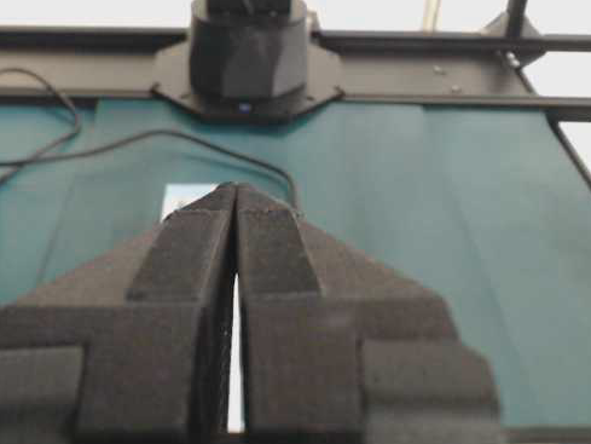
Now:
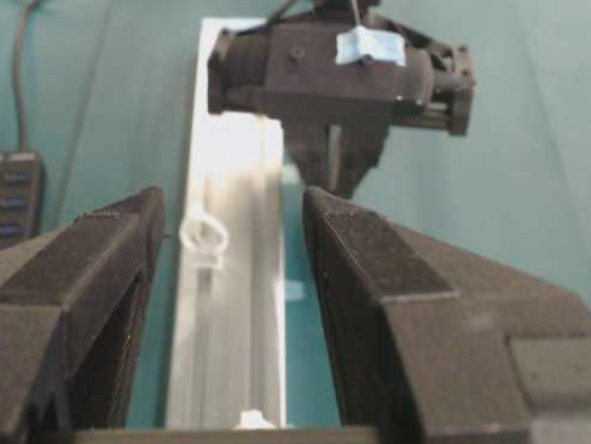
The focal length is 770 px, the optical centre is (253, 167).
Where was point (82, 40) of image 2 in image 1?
[46, 209]
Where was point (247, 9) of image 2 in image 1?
[202, 180]
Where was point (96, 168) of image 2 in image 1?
hidden
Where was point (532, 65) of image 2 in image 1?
[465, 224]
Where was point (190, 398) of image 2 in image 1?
out of view
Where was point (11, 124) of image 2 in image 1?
out of view
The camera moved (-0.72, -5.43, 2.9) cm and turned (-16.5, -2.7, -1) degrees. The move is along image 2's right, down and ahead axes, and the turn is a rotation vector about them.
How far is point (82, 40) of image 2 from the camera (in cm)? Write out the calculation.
In image 1: (46, 209)
Lens distortion: small
With the camera's turn undone = (46, 209) rotated by (16.5, 2.7, 1) degrees = (81, -19)
Parallax in y = -19 − 40 = -59 px
Pixels from centre = -19 − 167 = -186 px
Depth = (focal length × move down − pixels from centre × move ahead) / parallax = (770 × (-5.43) − (-186) × 2.9) / (-59) = (-4181.1 − (-539.4)) / (-59) = -3641.7 / (-59) = 61.7 cm
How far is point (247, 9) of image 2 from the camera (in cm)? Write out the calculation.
In image 1: (202, 180)
Lens distortion: small
With the camera's turn undone = (202, 180) rotated by (16.5, 2.7, 1) degrees = (239, -47)
Parallax in y = -47 − 9 = -56 px
Pixels from centre = -47 − 167 = -214 px
Depth = (focal length × move down − pixels from centre × move ahead) / parallax = (770 × (-5.43) − (-214) × 2.9) / (-56) = (-4181.1 − (-620.6)) / (-56) = -3560.5 / (-56) = 63.6 cm
